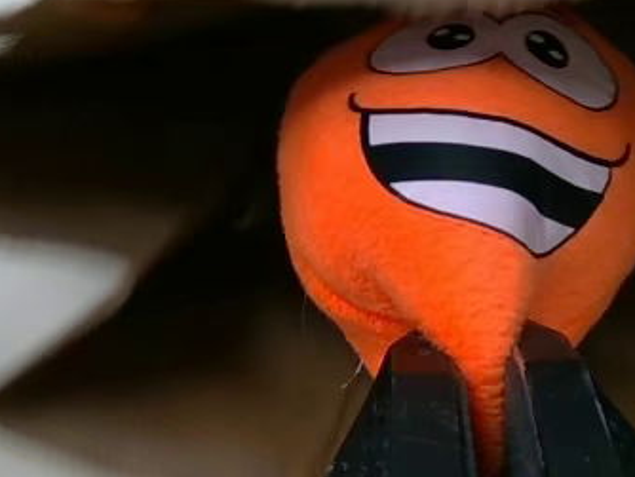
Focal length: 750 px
Q: what is distance of the carrot toy located at (474, 171) to the camera
A: 100 mm
Q: what is distance of the spot at (384, 149) to the camera
A: 106 mm
Q: what is distance of the spot at (384, 322) to the camera
A: 105 mm
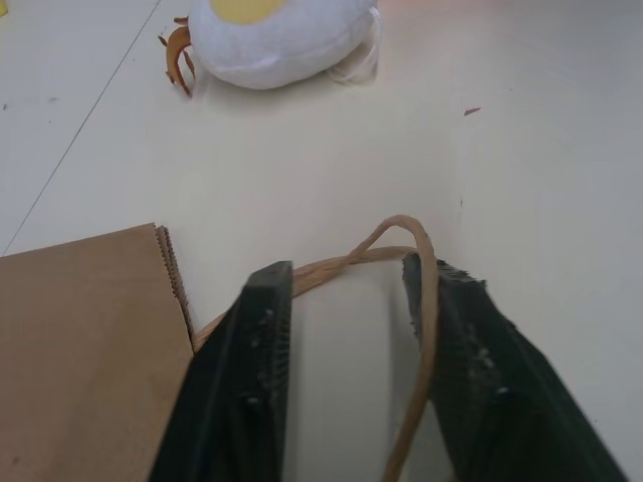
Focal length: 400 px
Q: what is distance of the spot at (455, 149) to the camera
A: 149 mm
Q: what is distance of the spot at (330, 91) to the camera
A: 177 mm
Q: what is distance of the bag handle located at (430, 303) to the camera
A: 75 mm
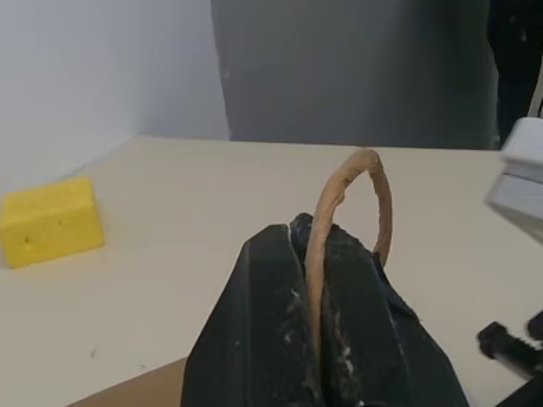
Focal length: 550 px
Q: what is distance of the spot at (256, 239) to the camera
A: 83 mm
Q: what is distance of the spot at (540, 100) to the camera
A: 903 mm
Q: what is distance of the spot at (295, 335) to the camera
A: 64 mm
